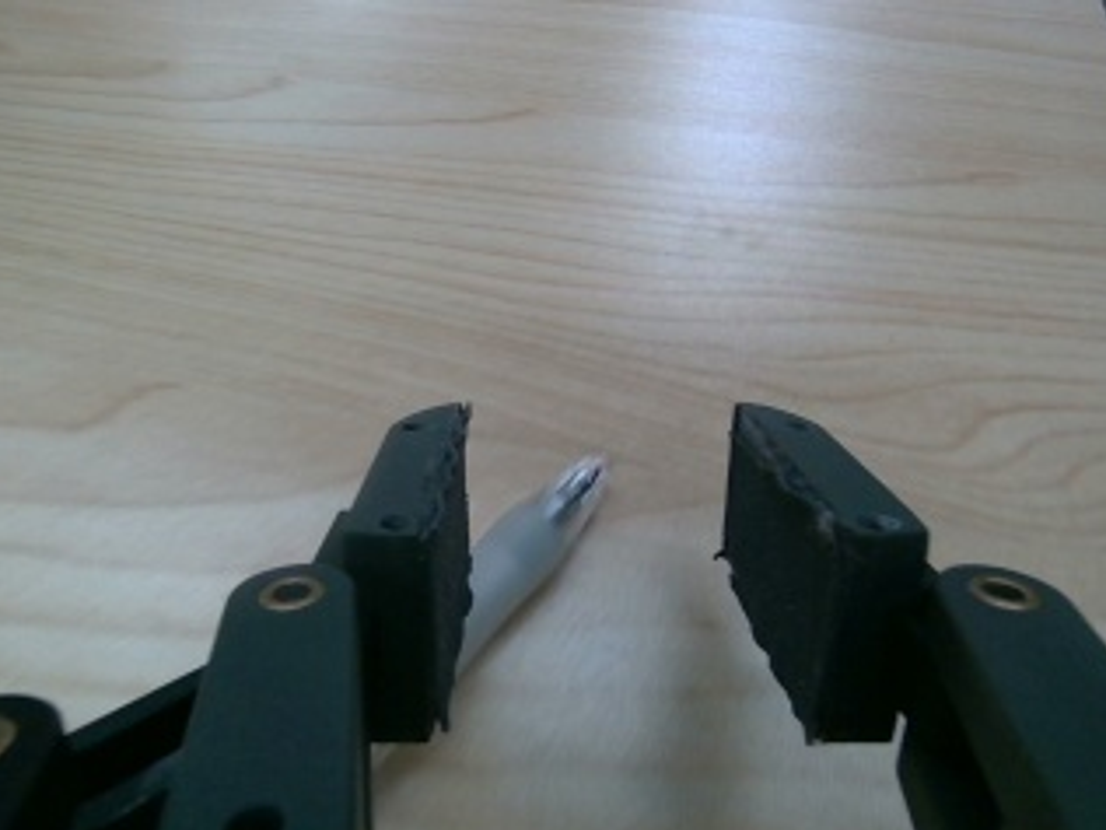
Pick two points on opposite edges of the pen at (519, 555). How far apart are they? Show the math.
Actual span ≈ 1.1 cm
Endpoints: (492, 530), (543, 577)
Span in pixels = √((543 - 492)² + (577 - 530)²) = 69 px
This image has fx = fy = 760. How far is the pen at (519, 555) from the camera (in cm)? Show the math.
Distance from the camera = focal length · actual span / span in pixels = 760 · 1.1 / 69 = 12.1 cm
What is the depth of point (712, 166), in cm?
17.8
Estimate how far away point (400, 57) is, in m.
0.202
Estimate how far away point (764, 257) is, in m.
0.161
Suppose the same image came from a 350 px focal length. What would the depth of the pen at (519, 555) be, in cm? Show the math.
Distance from the camera = focal length · actual span / span in pixels = 350 · 1.1 / 69 = 5.6 cm
